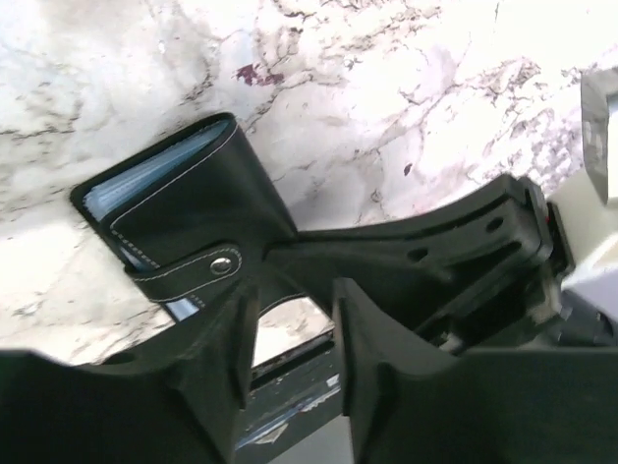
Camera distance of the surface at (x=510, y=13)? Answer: approximately 27.1 centimeters
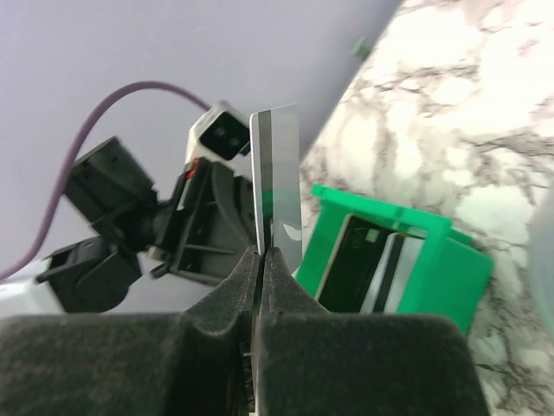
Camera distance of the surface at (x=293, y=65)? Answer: approximately 46.4 centimeters
